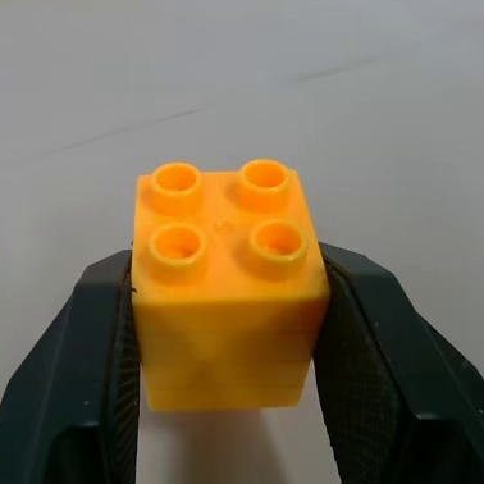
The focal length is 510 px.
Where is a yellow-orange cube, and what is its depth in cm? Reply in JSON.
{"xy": [227, 284], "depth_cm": 7.8}
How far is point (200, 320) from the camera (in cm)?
8.0
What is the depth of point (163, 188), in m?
0.09
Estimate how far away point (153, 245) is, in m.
0.08
